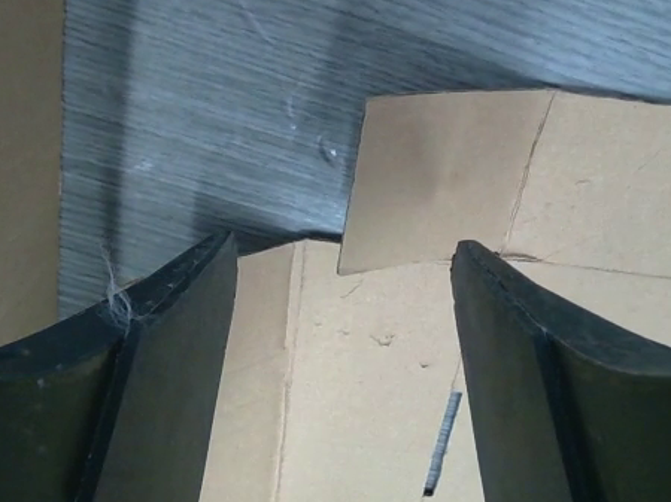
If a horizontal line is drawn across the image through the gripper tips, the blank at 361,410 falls below it.
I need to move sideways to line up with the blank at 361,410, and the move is 0.8 centimeters to the right.
